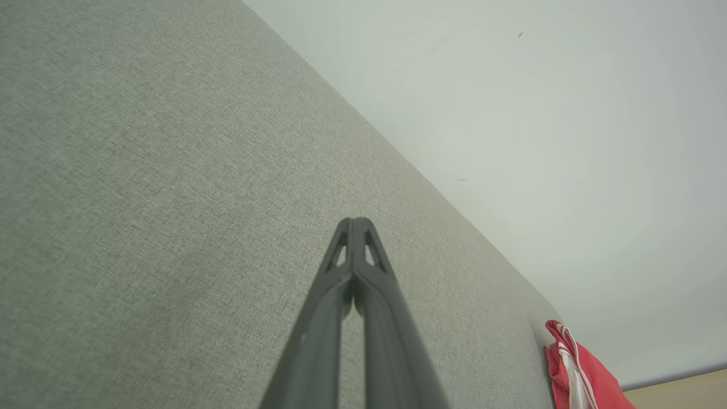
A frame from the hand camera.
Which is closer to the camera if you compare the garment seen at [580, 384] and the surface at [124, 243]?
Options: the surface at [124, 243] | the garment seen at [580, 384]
the surface at [124, 243]

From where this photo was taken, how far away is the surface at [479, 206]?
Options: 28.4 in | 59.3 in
28.4 in

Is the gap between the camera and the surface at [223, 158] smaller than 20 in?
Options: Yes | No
Yes

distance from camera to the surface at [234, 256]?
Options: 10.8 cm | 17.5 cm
17.5 cm

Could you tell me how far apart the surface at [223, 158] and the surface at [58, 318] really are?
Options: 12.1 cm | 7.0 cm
12.1 cm

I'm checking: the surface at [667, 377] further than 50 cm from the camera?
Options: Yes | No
Yes

